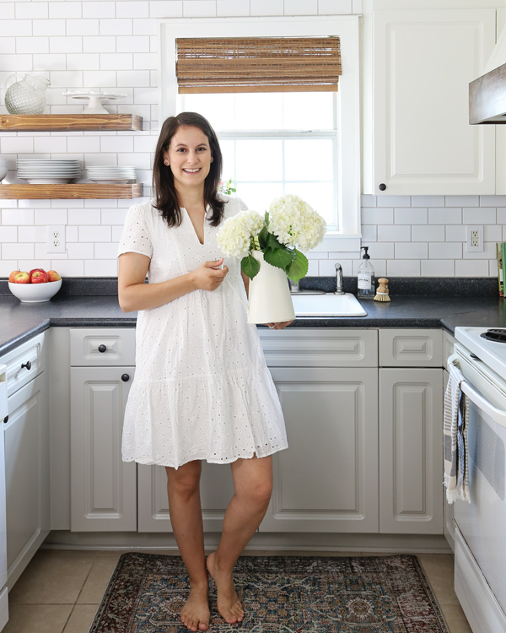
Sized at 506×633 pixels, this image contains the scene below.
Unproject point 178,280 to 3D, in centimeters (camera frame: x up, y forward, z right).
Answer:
(11, 218, -23)

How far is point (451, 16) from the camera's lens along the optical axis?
9.84ft

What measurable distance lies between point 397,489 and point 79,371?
54.3 inches

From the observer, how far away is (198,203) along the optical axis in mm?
2318

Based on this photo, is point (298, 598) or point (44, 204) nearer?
point (298, 598)

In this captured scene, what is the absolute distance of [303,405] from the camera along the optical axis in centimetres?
282

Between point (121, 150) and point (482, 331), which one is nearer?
point (482, 331)

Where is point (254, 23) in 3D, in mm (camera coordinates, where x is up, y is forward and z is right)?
(1392, 3311, 6)

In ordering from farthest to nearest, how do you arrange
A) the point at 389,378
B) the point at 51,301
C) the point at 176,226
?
1. the point at 51,301
2. the point at 389,378
3. the point at 176,226

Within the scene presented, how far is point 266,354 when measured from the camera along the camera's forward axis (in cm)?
281

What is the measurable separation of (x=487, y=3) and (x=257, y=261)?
177 centimetres

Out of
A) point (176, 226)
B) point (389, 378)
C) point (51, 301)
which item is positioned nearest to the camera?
point (176, 226)

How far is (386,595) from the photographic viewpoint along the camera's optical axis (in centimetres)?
259

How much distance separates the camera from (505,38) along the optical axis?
6.72 feet

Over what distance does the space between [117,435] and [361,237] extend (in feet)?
4.95

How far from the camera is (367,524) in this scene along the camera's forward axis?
2.87 metres

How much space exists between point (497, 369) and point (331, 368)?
37.0 inches

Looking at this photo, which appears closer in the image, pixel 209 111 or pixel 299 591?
pixel 299 591

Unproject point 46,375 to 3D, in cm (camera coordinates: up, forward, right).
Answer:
(-24, 281, -83)

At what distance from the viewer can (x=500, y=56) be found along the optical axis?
206cm

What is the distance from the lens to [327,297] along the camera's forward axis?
3322mm

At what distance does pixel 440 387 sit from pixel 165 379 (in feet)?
3.76

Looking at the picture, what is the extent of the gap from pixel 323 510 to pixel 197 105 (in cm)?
202
